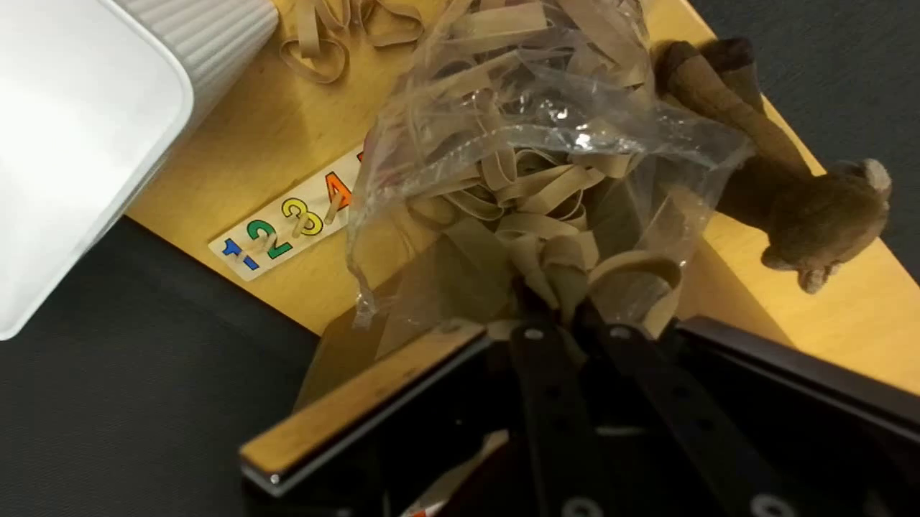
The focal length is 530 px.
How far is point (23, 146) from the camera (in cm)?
44.8
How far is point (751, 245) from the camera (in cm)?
47.3
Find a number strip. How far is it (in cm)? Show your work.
Position in the image: (287, 222)
Edge pixels: (283, 194), (315, 243)
Size in the image = √((315 - 283)² + (243 - 194)²) = 59 px
Real size ≈ 5.3 cm
Distance = focal length · real size / size in the image = 530 · 5.3 / 59 = 47.6 cm
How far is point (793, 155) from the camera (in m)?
0.319
